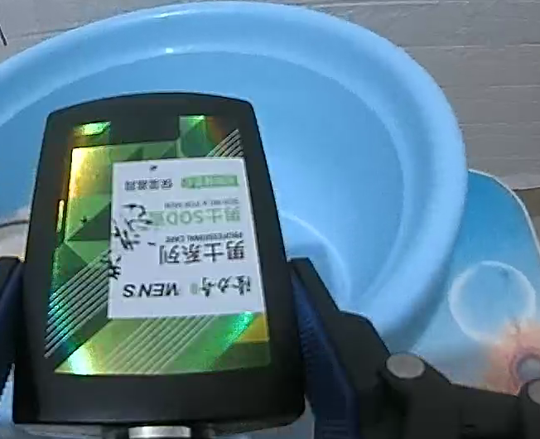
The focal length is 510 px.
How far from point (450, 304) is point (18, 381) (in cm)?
20.9

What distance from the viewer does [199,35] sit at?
28.7 centimetres

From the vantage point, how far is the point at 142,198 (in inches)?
4.62

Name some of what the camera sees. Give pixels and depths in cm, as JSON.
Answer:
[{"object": "small blue picture-printed table", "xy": [508, 236], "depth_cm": 27.1}, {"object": "black bottle", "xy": [161, 261], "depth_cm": 10.9}, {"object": "basin", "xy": [409, 103], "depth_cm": 21.2}]

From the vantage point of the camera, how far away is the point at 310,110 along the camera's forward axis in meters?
0.27

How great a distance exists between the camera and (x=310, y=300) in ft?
0.34

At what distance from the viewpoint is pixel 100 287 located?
0.10 meters

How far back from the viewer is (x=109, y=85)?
290 millimetres

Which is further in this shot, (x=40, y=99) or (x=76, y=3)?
(x=76, y=3)

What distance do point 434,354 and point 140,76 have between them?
8.98 inches

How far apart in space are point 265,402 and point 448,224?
8.7 centimetres

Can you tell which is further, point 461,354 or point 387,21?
point 387,21

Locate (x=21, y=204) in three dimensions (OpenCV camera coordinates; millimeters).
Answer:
(-140, -6, 266)

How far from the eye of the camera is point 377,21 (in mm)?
688

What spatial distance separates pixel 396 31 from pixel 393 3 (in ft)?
0.15

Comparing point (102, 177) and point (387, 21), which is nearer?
point (102, 177)

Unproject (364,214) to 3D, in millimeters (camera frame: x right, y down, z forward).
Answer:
(46, -2, 247)

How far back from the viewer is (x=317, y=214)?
280 millimetres
